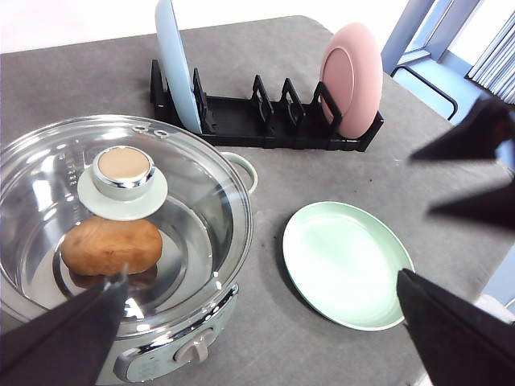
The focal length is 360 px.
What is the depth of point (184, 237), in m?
0.459
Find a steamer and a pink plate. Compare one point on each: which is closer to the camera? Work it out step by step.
Steamer: pixel (173, 334), depth: about 29.4 cm
Pink plate: pixel (353, 76), depth: about 60.7 cm
Depths: 29.4 < 60.7
Closer: steamer
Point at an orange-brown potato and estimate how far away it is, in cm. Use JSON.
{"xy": [111, 245], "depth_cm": 35.3}
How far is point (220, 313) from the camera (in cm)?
32.5
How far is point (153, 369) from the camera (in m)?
0.315
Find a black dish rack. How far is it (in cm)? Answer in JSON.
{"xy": [265, 121], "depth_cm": 65.5}
